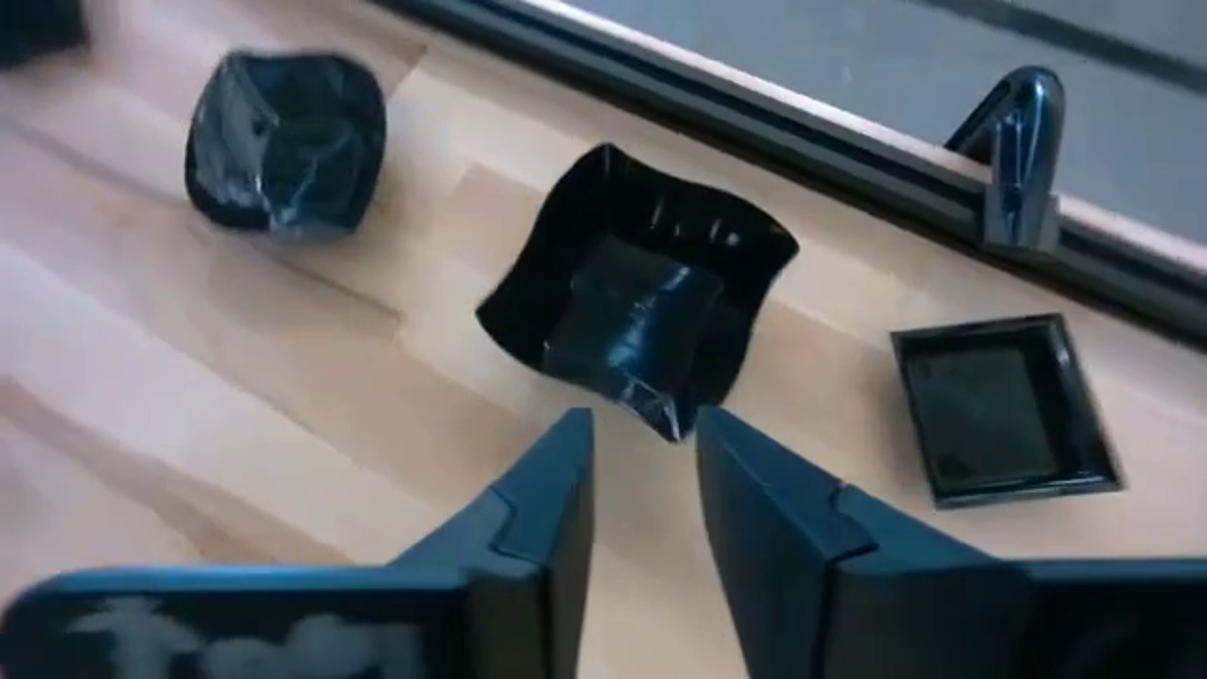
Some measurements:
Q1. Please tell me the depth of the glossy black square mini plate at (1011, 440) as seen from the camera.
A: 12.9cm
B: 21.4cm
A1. B

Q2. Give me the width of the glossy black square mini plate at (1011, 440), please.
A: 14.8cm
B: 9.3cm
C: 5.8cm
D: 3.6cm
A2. C

